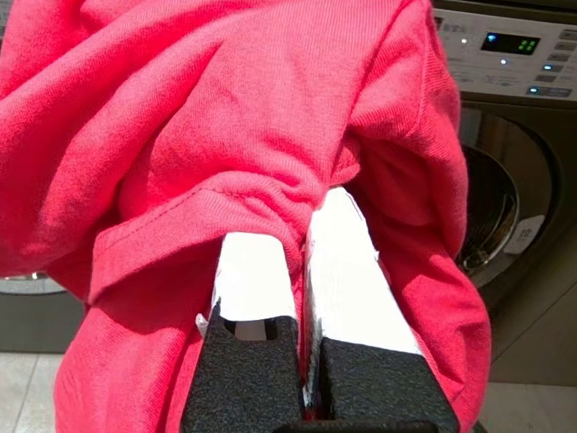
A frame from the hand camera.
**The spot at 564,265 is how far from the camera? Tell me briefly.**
102.4 cm from the camera.

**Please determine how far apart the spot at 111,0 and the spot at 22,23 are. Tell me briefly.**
Estimated: 2.9 cm.

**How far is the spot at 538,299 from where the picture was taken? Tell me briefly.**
Approximately 110.2 cm.

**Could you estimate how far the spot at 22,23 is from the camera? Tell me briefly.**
Depth: 14.4 cm.

